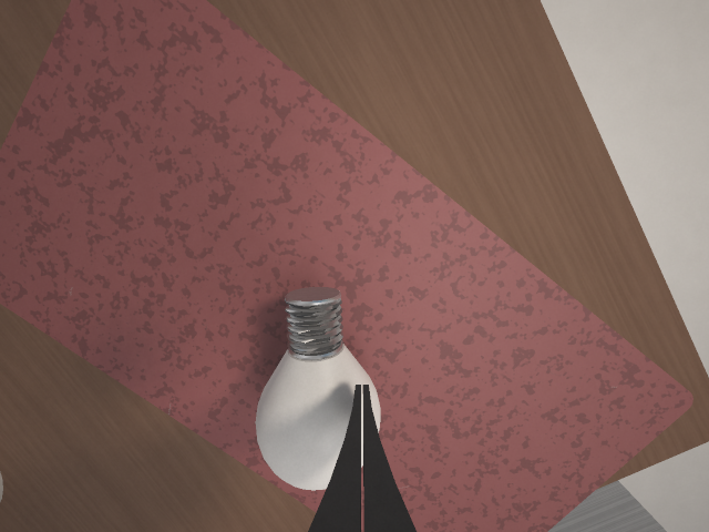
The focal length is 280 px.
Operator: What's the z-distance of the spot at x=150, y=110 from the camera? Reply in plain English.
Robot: I'd say 14 centimeters.
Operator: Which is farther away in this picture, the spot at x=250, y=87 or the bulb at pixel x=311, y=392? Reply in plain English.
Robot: Looks like the spot at x=250, y=87.
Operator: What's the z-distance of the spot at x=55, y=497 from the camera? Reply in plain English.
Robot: Somewhere near 19 centimeters.
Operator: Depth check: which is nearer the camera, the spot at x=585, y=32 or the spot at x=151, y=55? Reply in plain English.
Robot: The spot at x=151, y=55 is nearer the lens.
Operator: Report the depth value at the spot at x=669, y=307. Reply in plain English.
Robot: Maybe 15 centimeters.
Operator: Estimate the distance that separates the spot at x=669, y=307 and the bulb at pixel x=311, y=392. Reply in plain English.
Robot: I'd say 19 centimeters.
